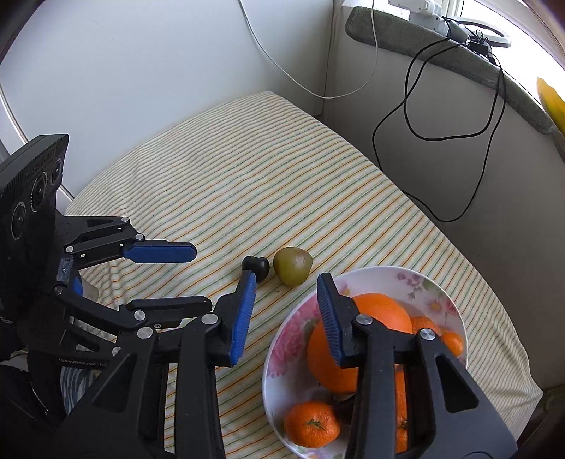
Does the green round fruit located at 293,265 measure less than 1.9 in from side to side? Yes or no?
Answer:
Yes.
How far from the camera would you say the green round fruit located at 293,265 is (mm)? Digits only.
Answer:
170
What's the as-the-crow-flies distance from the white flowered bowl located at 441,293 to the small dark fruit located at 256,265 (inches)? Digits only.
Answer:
6
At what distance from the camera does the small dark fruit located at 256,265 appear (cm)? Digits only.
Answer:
18
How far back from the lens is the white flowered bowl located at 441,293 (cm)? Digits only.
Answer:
14
